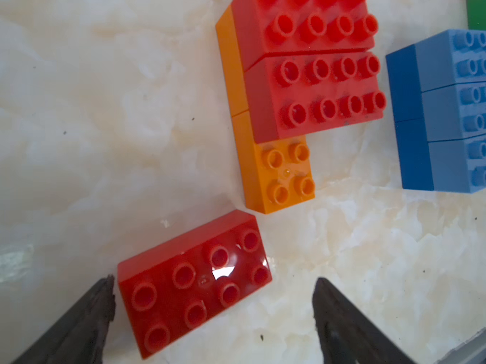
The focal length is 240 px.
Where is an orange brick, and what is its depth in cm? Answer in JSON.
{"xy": [279, 184], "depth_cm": 11.5}
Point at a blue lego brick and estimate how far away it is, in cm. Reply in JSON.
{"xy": [478, 162], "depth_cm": 14.8}
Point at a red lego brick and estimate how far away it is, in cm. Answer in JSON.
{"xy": [187, 279], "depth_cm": 10.0}
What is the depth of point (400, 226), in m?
0.179
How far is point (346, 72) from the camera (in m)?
0.111
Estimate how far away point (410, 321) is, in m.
0.181
